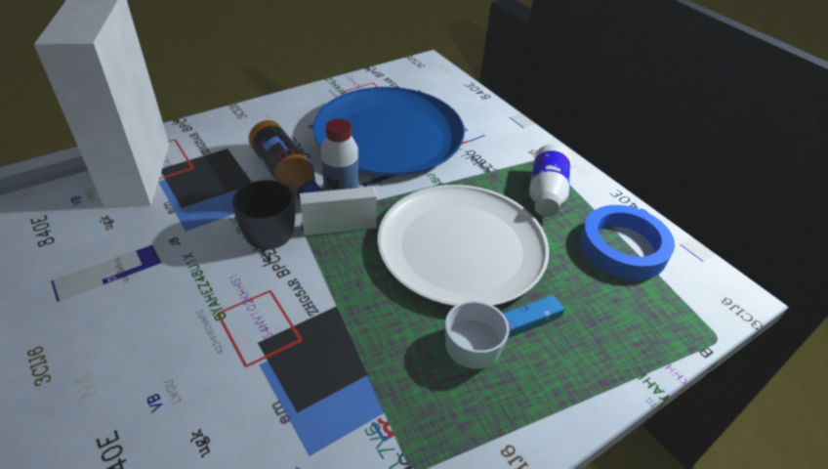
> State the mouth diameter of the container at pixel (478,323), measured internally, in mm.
59
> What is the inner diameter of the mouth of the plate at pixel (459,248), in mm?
196
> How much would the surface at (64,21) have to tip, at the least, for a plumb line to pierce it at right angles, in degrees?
0
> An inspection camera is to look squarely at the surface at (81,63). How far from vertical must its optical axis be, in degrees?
90
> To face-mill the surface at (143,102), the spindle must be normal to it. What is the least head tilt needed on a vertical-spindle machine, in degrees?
90
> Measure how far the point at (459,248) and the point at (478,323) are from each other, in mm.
114
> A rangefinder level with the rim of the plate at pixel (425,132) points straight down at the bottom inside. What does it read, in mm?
18
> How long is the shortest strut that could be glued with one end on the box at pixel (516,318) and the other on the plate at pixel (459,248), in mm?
12
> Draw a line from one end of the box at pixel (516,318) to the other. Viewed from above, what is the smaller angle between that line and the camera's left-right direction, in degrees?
26
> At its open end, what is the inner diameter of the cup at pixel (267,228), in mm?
64
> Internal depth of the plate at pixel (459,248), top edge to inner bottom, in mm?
12
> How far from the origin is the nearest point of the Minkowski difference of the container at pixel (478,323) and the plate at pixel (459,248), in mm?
9
